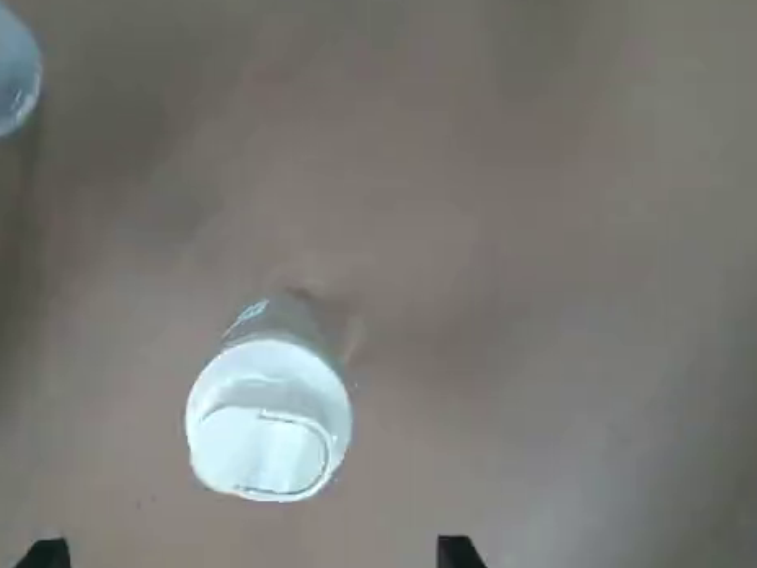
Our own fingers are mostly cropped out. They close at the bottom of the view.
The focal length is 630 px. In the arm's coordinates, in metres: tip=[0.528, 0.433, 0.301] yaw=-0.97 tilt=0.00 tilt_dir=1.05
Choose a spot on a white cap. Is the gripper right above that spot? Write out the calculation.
White cap: pixel (268, 407)
Spot straight below the gripper: (267, 482)
Offset right in the image ≈ 0.001 m
Offset up in the image ≈ 0.023 m
Image right, in the arm's axes = (cos(yaw), sin(yaw)) = (cos(-0.97), sin(-0.97)) = (0.565, -0.825)
Image up, in the arm's axes = (-sin(yaw), cos(yaw)) = (0.825, 0.565)
Move = offset right * image right + offset up * image up = 0.001 * (0.565, -0.825) + 0.023 * (0.825, 0.565) = (0.020, 0.012) m
Goal = tip + move = (0.528, 0.433) + (0.020, 0.012) = (0.548, 0.445) m
Length of the move = sqrt(0.020^2 + 0.012^2) = 0.023 m
Lined up (within 0.02 m)? 0.023 >= 0.02, so no
